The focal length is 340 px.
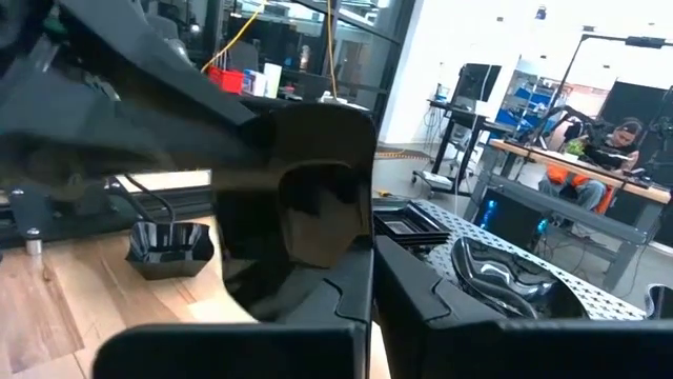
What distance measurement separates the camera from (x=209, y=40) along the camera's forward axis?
325.1 centimetres

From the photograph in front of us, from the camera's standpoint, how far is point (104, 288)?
0.350m

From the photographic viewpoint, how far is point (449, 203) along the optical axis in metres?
3.552

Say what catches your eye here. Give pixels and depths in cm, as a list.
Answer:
- small glossy black square plate (315, 211): 12.7 cm

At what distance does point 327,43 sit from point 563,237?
313.3cm

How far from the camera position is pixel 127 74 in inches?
4.58

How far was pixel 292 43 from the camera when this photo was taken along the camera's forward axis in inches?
150.83

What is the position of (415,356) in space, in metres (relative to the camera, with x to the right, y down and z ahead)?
(0.013, 0.031, 0.062)

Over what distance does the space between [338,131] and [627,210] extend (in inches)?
119.85

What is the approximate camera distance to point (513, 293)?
0.229m

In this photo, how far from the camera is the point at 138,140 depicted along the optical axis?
10.9 cm

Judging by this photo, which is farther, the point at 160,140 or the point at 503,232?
the point at 503,232

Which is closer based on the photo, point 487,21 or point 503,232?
point 503,232

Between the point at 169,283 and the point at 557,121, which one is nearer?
the point at 169,283

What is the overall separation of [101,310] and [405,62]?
533.4cm

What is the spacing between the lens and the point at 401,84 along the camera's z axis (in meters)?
5.213

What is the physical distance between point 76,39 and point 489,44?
5.568 m

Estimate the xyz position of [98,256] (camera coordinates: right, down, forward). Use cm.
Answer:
(-28.6, 7.8, 39.4)
